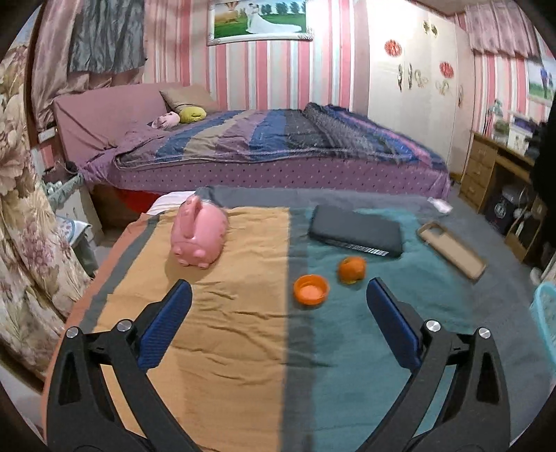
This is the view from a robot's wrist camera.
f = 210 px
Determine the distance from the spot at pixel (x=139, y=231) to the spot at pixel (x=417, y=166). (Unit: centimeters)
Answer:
~102.5 cm
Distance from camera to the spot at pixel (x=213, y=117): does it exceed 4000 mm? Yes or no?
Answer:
no
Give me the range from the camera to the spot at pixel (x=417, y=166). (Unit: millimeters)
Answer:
~791 mm
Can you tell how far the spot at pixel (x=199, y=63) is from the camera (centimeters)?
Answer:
~211.4 cm
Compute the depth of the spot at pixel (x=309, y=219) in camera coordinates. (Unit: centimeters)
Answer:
~35.5 cm
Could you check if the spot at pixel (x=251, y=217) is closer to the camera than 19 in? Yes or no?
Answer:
yes
